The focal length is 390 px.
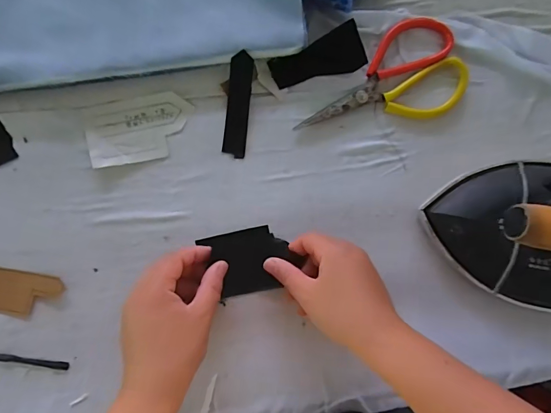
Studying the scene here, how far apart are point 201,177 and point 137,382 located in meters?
0.18

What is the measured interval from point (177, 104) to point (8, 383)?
296 millimetres

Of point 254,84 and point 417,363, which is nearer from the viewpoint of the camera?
point 417,363

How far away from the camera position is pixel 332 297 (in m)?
0.30

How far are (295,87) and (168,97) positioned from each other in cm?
12.0

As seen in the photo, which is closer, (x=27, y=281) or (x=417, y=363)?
(x=417, y=363)

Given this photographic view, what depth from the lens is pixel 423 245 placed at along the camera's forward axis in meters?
0.38

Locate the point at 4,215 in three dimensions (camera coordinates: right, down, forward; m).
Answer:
(-0.243, 0.008, 0.350)

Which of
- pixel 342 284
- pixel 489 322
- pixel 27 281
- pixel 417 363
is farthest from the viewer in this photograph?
pixel 489 322

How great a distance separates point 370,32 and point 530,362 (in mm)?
369

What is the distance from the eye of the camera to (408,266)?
38.6 cm

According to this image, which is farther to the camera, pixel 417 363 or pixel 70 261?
pixel 70 261

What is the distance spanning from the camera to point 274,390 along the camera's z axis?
1.222 ft

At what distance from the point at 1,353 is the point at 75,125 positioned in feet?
0.71

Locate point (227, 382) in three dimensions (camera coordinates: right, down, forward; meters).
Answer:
(-0.046, 0.168, 0.370)

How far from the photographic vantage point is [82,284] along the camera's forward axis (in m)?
0.36

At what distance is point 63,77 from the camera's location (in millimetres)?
339

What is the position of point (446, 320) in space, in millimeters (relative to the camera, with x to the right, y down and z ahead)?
(170, 113, 387)

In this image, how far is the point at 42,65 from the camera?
336 millimetres

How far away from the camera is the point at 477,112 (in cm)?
39.2

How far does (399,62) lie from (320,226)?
179 millimetres

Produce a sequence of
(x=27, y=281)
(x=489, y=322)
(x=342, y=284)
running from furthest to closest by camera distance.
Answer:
(x=489, y=322)
(x=27, y=281)
(x=342, y=284)

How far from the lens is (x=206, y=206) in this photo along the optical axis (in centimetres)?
37.1
